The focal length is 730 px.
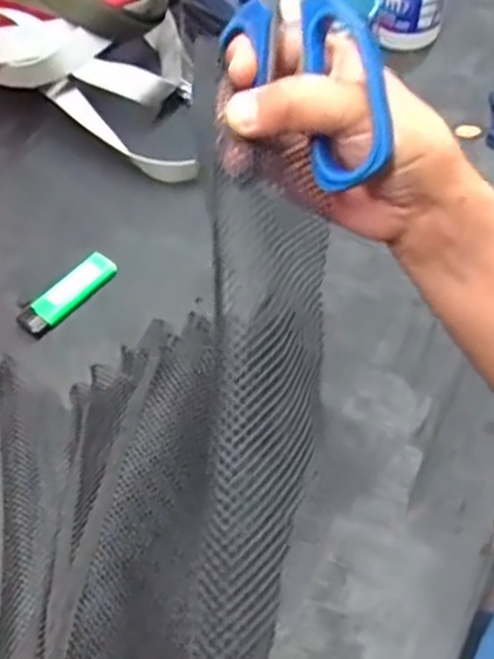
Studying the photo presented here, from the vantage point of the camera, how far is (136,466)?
0.42 meters

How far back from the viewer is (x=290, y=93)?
0.941ft

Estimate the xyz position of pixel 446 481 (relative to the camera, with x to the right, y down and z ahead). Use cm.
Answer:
(12.8, 9.7, 45.9)

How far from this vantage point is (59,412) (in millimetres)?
488

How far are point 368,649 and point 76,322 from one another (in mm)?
302

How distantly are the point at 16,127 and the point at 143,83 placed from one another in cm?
12.1

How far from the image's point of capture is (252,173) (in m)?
0.29

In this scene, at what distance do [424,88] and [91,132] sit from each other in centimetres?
31.3

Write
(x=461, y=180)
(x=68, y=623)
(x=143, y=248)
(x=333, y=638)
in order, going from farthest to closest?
1. (x=143, y=248)
2. (x=333, y=638)
3. (x=68, y=623)
4. (x=461, y=180)

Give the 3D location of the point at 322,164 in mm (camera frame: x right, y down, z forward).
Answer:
(31, -68, 298)

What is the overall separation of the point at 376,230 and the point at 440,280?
1.54 inches

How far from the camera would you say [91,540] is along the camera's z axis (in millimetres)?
396

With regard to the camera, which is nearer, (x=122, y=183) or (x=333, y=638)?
(x=333, y=638)

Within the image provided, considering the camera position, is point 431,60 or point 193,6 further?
point 431,60

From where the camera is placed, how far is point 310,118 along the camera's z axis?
0.28 m

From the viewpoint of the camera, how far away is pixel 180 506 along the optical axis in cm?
42.3

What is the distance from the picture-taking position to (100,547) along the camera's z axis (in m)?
0.39

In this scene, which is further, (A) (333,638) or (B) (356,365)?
(B) (356,365)

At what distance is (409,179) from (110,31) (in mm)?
429

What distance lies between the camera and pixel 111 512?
1.336ft

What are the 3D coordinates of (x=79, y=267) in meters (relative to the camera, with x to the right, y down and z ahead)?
(-0.127, -0.047, 0.556)

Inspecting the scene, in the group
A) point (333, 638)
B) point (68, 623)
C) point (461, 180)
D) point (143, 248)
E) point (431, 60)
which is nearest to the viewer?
point (461, 180)

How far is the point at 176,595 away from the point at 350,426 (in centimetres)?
15.8
